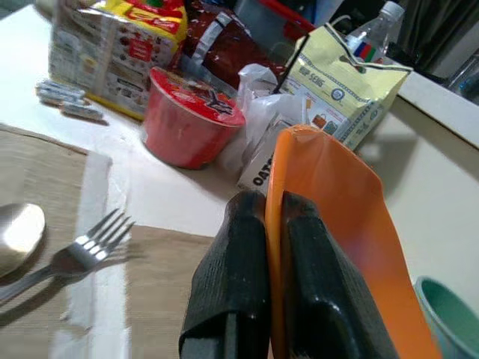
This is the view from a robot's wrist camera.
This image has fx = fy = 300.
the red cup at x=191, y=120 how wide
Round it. About 11cm
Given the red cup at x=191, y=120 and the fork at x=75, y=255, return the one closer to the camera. The fork
